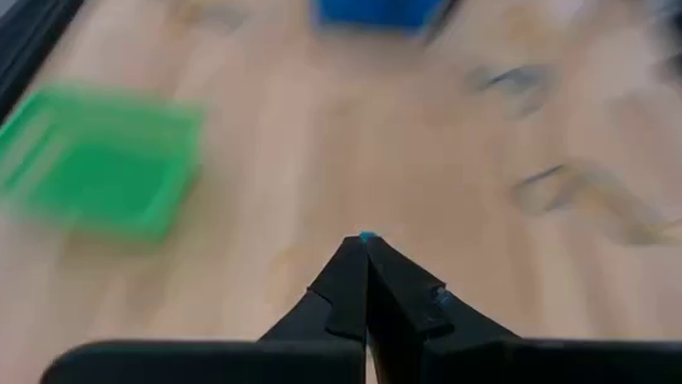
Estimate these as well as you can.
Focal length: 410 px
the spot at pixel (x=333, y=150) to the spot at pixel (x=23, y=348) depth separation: 10.9 cm
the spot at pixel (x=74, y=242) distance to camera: 32.5 cm
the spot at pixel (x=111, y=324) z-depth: 29.1 cm
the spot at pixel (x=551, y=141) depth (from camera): 40.5 cm
